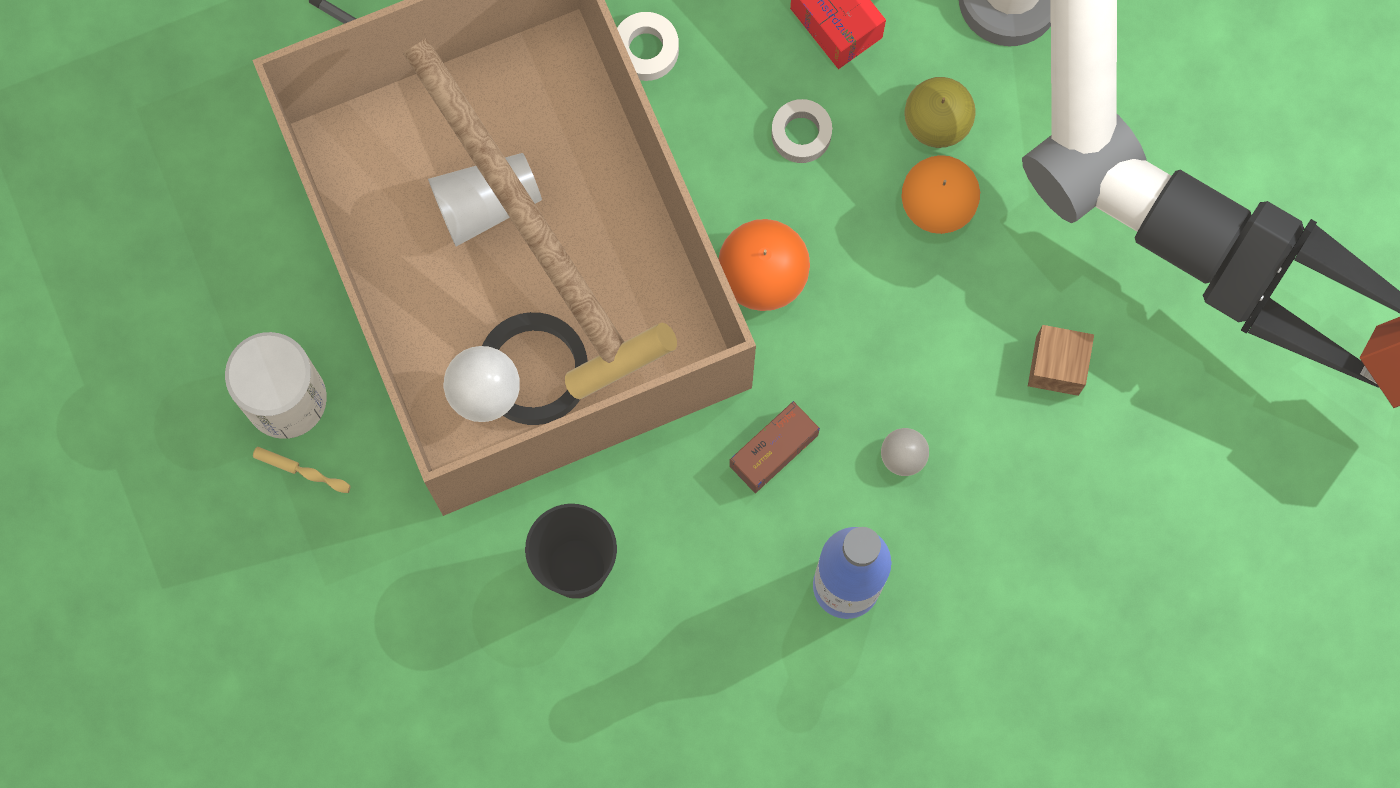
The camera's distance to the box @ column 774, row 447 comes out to 2.4 m.
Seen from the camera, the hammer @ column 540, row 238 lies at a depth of 2.3 m.
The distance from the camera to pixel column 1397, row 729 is 2.4 m.
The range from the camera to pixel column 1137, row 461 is 2.4 m.
